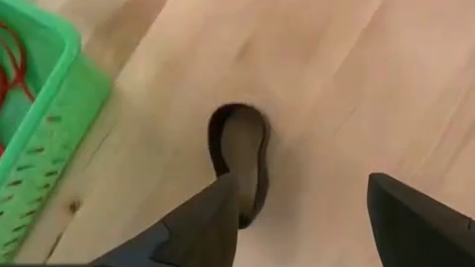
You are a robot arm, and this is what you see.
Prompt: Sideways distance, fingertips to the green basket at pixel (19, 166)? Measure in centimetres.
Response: left by 10.4

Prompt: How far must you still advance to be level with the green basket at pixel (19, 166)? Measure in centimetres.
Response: 2.5

